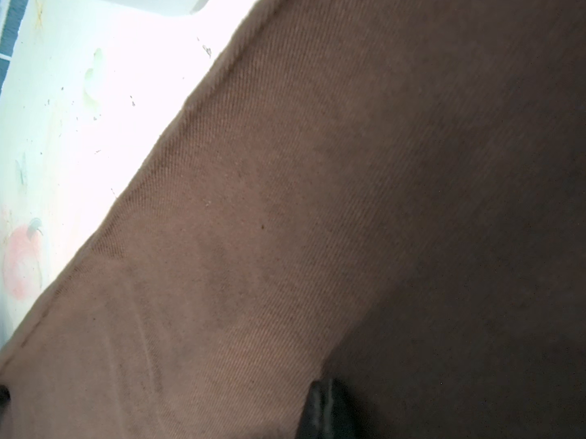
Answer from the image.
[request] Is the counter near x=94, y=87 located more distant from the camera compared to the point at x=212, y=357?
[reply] Yep
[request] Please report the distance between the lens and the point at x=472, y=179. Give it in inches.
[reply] 3 inches
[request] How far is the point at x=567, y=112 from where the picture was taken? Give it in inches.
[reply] 2 inches
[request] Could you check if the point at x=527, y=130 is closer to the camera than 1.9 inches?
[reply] Nope
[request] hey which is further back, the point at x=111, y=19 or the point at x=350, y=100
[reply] The point at x=111, y=19
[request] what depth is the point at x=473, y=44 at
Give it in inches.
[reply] 3 inches
